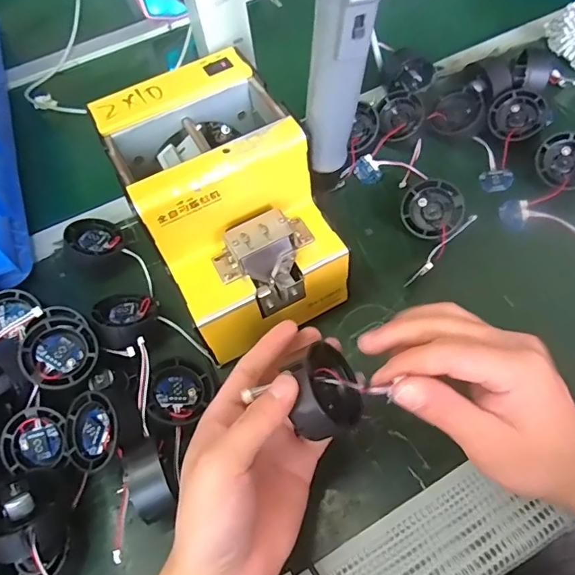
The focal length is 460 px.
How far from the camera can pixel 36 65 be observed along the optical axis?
0.652m

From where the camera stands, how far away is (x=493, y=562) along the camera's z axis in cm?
29.4

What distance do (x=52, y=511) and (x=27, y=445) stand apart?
0.183 feet

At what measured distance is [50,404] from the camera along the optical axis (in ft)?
1.126

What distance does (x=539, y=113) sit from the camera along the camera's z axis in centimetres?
45.3

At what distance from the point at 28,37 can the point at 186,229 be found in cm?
82.1

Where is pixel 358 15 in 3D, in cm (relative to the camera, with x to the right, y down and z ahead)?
(3.6, -13.7, 23.2)

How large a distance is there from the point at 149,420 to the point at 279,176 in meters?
0.194

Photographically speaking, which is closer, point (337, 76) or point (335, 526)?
point (337, 76)

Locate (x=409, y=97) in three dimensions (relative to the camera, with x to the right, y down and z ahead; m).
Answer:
(0.125, -0.194, 0.471)

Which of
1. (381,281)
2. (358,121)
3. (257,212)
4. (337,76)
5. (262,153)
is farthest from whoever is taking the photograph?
(358,121)

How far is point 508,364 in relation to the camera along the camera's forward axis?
0.758 feet

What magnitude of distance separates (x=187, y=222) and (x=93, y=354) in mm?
124

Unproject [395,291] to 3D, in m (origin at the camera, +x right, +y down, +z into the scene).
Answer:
(0.094, 0.003, 0.400)

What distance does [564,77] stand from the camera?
0.516 meters

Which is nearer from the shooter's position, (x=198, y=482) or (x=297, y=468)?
(x=198, y=482)

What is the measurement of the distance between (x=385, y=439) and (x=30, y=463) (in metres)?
0.257

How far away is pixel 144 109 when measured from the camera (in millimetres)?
338

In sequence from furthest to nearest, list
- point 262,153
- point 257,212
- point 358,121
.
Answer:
point 358,121 > point 257,212 > point 262,153

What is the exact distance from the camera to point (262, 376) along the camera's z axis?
28.8 cm

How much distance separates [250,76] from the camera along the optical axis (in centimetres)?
34.8

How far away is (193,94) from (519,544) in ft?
1.250
